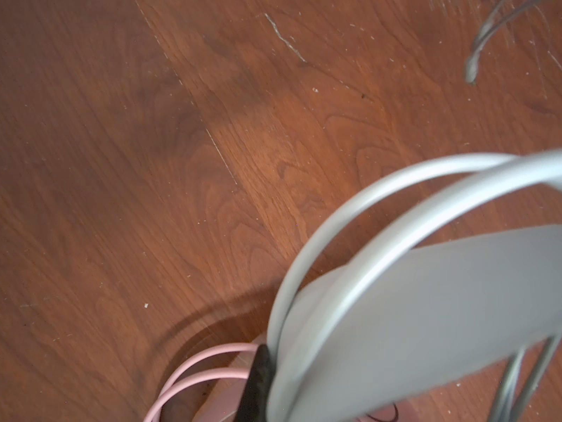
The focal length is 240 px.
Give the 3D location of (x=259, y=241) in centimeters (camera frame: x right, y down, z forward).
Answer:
(-2.1, 2.7, 21.8)

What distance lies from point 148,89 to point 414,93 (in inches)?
9.67

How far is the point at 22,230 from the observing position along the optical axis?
0.644ft

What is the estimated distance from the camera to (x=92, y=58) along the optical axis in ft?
0.664

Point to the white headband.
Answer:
[438, 299]

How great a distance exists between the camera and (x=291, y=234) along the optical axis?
0.221 meters

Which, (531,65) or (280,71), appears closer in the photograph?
(280,71)

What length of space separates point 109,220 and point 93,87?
0.351 feet

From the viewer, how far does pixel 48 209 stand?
199 millimetres

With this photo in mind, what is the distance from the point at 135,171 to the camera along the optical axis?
0.677ft

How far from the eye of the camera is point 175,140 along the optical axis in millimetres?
210

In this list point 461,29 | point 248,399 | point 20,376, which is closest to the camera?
point 248,399

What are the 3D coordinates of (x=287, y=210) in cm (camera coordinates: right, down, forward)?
(0.6, 0.1, 22.1)

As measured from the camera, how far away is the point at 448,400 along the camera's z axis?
0.789 feet

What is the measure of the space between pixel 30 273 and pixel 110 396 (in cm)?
12.3

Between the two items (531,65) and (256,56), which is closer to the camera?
(256,56)

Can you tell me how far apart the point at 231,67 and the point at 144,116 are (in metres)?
0.086

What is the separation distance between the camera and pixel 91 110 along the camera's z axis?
202 mm
